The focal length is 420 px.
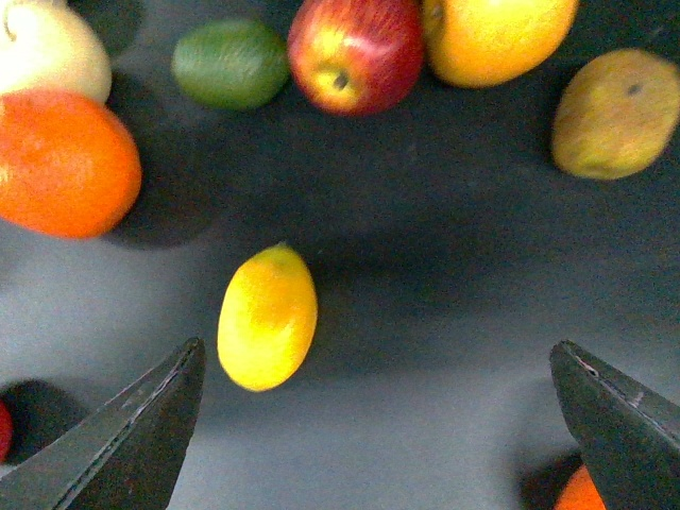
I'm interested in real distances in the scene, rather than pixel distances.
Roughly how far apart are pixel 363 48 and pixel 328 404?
0.209m

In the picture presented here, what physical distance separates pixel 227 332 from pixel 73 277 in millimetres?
159

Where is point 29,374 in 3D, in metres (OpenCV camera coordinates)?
(-0.224, 0.082, 0.301)

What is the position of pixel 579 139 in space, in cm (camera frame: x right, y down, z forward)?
(13.3, -6.7, 23.4)

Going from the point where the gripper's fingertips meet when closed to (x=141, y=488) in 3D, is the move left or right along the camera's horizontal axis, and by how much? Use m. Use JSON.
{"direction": "left", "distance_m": 0.043}

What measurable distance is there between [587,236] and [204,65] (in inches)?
10.52

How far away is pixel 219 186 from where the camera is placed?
1.004 ft

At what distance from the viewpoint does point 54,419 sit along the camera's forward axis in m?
0.291

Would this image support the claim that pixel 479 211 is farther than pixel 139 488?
Yes

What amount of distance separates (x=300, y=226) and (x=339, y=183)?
4.0cm

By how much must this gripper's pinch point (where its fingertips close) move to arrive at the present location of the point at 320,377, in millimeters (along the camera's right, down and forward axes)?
(-20, 51, 164)

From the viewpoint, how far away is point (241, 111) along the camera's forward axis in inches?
11.96

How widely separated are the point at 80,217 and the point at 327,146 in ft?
0.546

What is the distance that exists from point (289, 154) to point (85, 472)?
10.29 inches

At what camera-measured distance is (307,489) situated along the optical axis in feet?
0.831

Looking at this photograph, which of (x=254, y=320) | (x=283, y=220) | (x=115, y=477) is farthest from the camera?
(x=283, y=220)

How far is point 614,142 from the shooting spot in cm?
22.6

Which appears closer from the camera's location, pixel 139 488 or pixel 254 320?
pixel 139 488

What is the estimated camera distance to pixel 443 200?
27.2 cm

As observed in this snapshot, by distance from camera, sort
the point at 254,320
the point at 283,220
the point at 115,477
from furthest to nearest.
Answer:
1. the point at 283,220
2. the point at 254,320
3. the point at 115,477

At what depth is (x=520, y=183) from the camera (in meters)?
0.266

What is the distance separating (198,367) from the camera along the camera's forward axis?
0.315ft

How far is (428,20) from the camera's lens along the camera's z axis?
0.247m

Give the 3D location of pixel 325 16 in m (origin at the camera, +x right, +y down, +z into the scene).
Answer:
(-0.008, -0.134, 0.230)

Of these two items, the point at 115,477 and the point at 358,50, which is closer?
the point at 115,477

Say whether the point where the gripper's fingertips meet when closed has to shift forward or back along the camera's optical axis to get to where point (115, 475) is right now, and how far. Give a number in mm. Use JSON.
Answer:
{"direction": "back", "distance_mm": 34}

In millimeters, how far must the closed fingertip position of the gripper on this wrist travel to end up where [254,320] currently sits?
136
